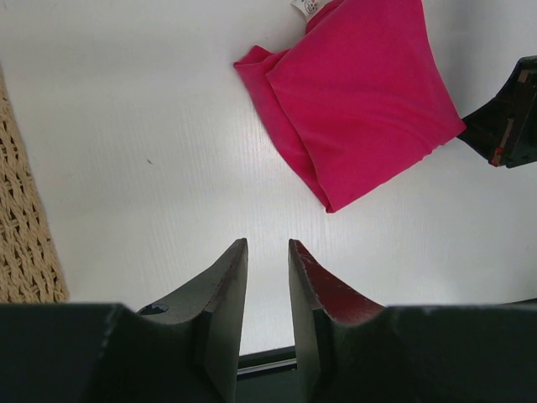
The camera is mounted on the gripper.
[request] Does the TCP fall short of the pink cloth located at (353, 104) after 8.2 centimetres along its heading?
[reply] yes
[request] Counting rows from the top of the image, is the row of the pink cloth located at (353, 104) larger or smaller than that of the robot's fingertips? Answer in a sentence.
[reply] The row number is smaller for the pink cloth located at (353, 104).
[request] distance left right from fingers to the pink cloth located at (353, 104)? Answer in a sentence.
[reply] Laterally, the pink cloth located at (353, 104) lies away from the gripper tips by 8.3 centimetres to the right.
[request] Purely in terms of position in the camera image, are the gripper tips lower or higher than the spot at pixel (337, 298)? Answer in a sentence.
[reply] In the camera image, the gripper tips appear higher than the spot at pixel (337, 298).
